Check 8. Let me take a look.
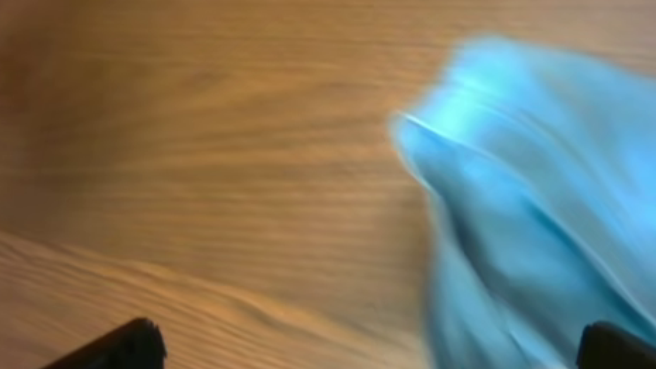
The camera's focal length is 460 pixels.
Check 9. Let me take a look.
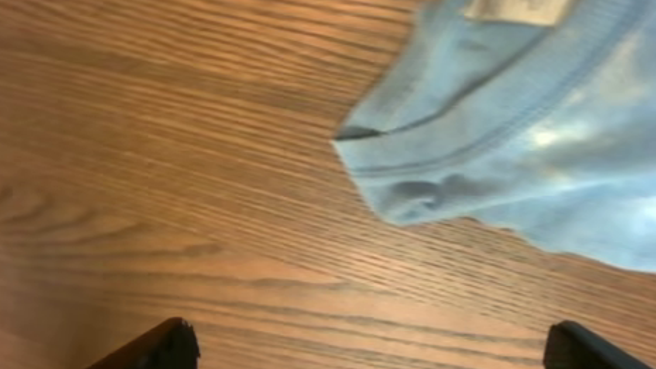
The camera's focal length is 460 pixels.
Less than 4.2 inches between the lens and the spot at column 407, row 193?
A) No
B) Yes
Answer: A)
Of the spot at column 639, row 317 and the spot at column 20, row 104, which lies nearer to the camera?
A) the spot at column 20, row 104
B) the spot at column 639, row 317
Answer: B)
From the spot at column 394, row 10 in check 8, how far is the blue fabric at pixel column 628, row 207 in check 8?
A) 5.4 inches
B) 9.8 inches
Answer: A)
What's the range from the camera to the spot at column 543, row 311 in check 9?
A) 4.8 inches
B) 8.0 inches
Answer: B)
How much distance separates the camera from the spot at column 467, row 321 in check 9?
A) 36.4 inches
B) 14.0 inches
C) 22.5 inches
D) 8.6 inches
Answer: D)
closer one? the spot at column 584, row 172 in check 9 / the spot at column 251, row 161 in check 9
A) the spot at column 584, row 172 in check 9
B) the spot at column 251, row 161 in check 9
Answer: A)
